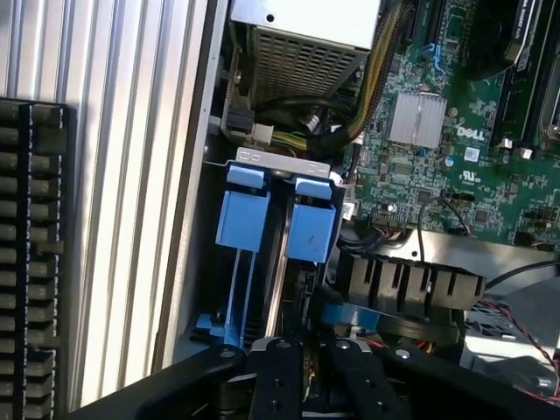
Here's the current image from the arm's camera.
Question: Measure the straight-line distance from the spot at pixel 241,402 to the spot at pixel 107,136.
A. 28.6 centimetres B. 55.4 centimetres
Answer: A

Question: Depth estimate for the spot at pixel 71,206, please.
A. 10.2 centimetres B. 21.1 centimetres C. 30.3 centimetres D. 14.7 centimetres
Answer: C

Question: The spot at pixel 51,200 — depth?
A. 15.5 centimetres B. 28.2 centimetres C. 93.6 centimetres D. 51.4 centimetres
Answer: B

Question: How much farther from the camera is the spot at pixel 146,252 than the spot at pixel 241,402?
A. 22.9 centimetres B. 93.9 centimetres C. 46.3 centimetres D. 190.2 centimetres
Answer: A

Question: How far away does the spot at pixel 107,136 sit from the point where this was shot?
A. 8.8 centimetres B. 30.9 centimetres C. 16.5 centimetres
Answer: B

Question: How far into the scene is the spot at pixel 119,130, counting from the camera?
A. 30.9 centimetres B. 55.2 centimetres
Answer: A

